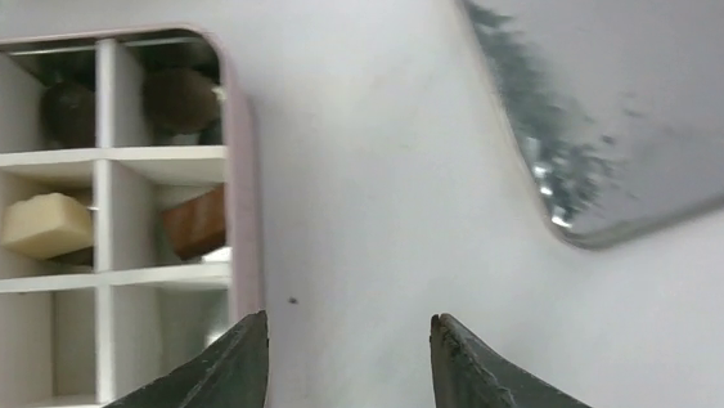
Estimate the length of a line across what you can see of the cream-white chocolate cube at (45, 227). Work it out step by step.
Actual size ≈ 2.4 cm
Edges: (36, 196), (54, 256)
Apparent size = √((54 - 36)² + (256 - 196)²) = 63 px
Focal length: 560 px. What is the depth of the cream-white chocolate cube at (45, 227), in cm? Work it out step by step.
Depth = focal length · actual size / apparent size = 560 · 2.4 / 63 = 21.3 cm
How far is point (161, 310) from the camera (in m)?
0.239
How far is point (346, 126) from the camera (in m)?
0.253
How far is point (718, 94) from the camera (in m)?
0.252
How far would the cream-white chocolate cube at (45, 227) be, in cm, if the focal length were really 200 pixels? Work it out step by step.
Depth = focal length · actual size / apparent size = 200 · 2.4 / 63 = 7.6 cm
